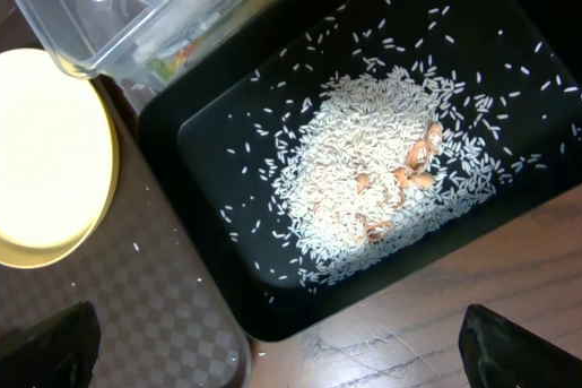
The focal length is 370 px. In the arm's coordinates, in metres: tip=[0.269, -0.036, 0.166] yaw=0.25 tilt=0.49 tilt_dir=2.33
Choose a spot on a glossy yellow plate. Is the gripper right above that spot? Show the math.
Glossy yellow plate: pixel (27, 148)
Where the gripper would land: (337, 250)
Offset right in the image ≈ -0.275 m
Offset up in the image ≈ 0.082 m
Image right, in the arm's axes = (cos(yaw), sin(yaw)) = (cos(0.25), sin(0.25)) = (0.969, 0.247)
Image up, in the arm's axes = (-sin(yaw), cos(yaw)) = (-0.247, 0.969)
Move = offset right × image right + offset up × image up = -0.275 × (0.969, 0.247) + 0.082 × (-0.247, 0.969) = (-0.287, 0.012) m
Goal = tip + move = (0.269, -0.036) + (-0.287, 0.012) = (-0.018, -0.024) m
Distance to move = √((-0.287)² + 0.012²) = 0.287 m
Lined up (within 0.02 m)? 0.287 ≥ 0.02, so no
